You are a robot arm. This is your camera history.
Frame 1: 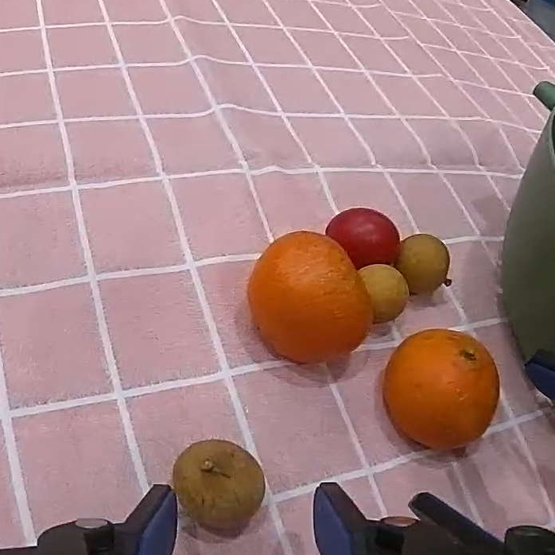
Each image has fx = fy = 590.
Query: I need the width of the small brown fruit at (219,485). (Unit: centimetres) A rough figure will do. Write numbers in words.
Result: three centimetres
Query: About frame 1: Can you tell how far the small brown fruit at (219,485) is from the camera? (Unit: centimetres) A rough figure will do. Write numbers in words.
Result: sixteen centimetres
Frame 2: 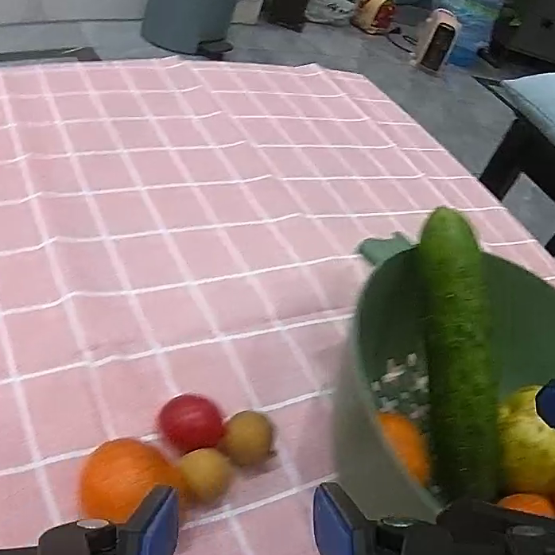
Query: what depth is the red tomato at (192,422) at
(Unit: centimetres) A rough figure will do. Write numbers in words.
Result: twenty-seven centimetres
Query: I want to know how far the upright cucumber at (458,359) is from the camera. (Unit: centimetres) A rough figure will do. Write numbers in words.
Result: twenty-seven centimetres
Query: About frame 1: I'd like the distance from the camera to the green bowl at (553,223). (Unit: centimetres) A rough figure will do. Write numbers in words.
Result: twenty centimetres
